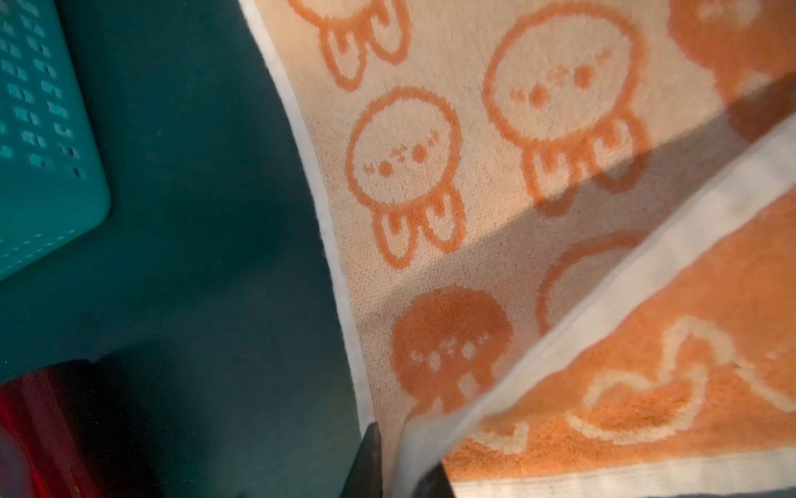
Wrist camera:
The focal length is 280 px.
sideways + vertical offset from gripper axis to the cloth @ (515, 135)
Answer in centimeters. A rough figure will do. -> 5cm right; 8cm up
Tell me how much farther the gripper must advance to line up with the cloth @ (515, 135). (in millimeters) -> 47mm
